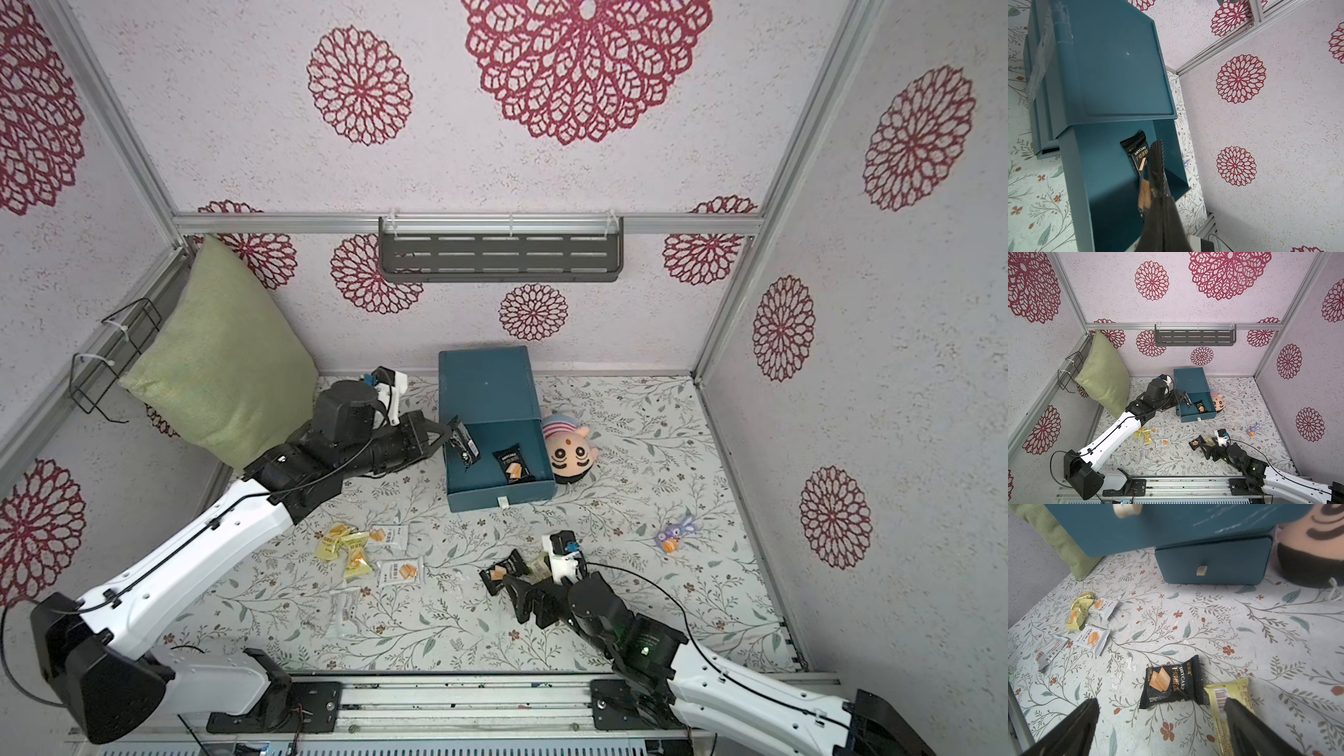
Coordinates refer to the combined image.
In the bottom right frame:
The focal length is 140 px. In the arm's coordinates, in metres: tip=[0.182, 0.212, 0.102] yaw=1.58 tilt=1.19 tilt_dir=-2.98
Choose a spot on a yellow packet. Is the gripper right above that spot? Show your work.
Yellow packet: pixel (1238, 689)
Going straight down, the gripper lands at: (1191, 727)
Error right in the picture ≈ 0.059 m
Error up in the picture ≈ 0.028 m
Picture right, in the arm's axes = (cos(yaw), sin(yaw)) = (cos(1.58), sin(1.58)) = (-0.009, 1.000)
Picture up, in the arm's axes = (-sin(yaw), cos(yaw)) = (-1.000, -0.009)
Move = error right × picture right + error up × picture up = 0.059 × (-0.009, 1.000) + 0.028 × (-1.000, -0.009) = (-0.029, 0.059) m
New position = tip + move = (0.182, 0.212) + (-0.029, 0.059) = (0.153, 0.271) m
Length of the move = √((-0.029)² + 0.059²) = 0.066 m
Lined up (within 0.02 m)? 0.066 ≥ 0.02, so no
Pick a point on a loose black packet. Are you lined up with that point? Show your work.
Loose black packet: pixel (1170, 683)
Going straight down, the gripper lands at: (1191, 727)
Error right in the picture ≈ -0.016 m
Error up in the picture ≈ 0.043 m
Picture right, in the arm's axes = (cos(yaw), sin(yaw)) = (cos(1.58), sin(1.58)) = (-0.009, 1.000)
Picture up, in the arm's axes = (-sin(yaw), cos(yaw)) = (-1.000, -0.009)
Move = error right × picture right + error up × picture up = -0.016 × (-0.009, 1.000) + 0.043 × (-1.000, -0.009) = (-0.043, -0.016) m
New position = tip + move = (0.182, 0.212) + (-0.043, -0.016) = (0.139, 0.196) m
Length of the move = √((-0.043)² + (-0.016)²) = 0.046 m
Lined up (within 0.02 m)? 0.046 ≥ 0.02, so no
